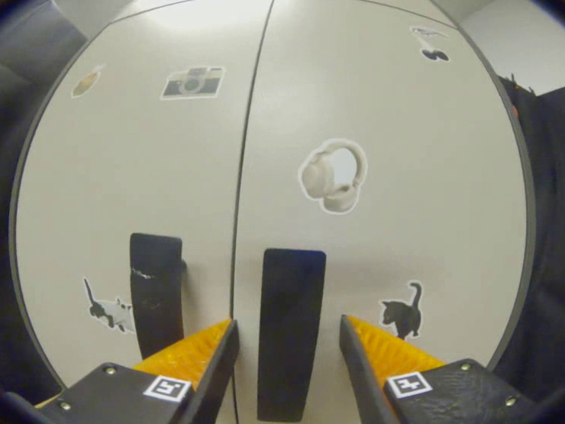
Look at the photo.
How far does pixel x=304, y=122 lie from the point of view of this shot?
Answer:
That's 157 millimetres.
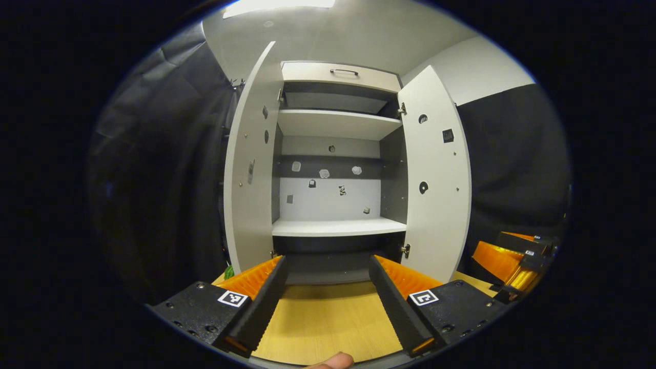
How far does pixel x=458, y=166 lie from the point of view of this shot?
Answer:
That's 298 millimetres.
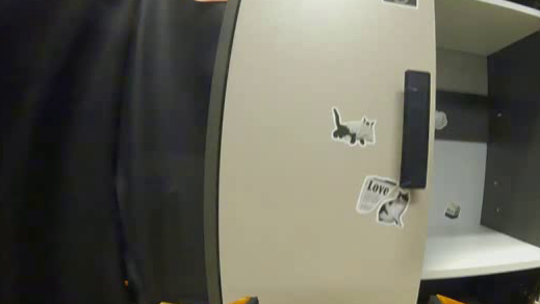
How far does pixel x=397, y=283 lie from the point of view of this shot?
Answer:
That's 364 millimetres.
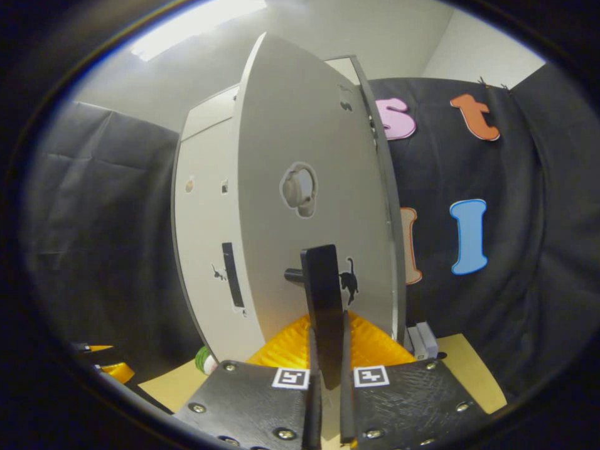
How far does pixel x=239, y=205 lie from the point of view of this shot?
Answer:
That's 123 millimetres.
